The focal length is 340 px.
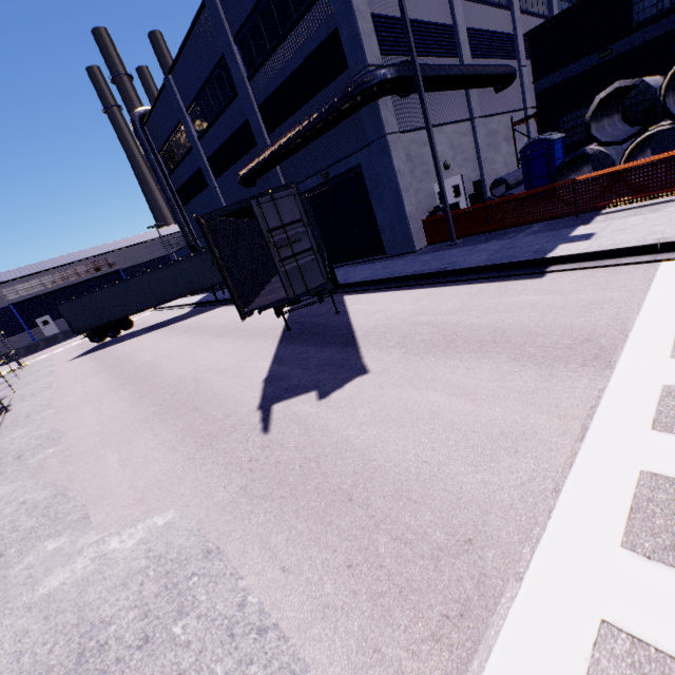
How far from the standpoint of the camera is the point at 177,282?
23.4 meters

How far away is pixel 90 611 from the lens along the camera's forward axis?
3363 mm

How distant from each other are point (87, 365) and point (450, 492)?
21113 millimetres

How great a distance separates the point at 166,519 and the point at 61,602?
1.15 meters

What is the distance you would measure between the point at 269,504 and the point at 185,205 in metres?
33.2

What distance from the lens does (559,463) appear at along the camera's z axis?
3256mm

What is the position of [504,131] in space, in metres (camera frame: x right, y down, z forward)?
(10.73, -13.24, 21.67)

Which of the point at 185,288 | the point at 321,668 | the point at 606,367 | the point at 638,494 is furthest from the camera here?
the point at 185,288

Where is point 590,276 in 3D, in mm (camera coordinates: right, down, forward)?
(5245, -1259, 7008)

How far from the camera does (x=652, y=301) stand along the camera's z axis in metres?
5.36

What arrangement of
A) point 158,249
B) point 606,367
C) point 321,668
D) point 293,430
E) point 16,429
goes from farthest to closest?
point 158,249 > point 16,429 > point 293,430 > point 606,367 > point 321,668

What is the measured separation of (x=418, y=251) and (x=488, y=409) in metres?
12.7

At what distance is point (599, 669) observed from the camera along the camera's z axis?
1948 millimetres

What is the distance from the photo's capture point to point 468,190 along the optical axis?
19.1 m

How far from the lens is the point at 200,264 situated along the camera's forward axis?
23078 mm

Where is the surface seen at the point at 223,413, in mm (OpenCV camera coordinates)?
(-2322, 1551, 6848)

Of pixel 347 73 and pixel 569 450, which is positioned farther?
pixel 347 73

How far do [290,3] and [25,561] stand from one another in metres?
20.5

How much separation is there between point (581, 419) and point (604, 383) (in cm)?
75

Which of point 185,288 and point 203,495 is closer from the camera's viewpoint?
point 203,495

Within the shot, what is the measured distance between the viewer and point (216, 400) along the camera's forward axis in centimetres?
763

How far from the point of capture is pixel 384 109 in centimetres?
1405

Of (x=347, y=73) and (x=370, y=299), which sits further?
(x=347, y=73)
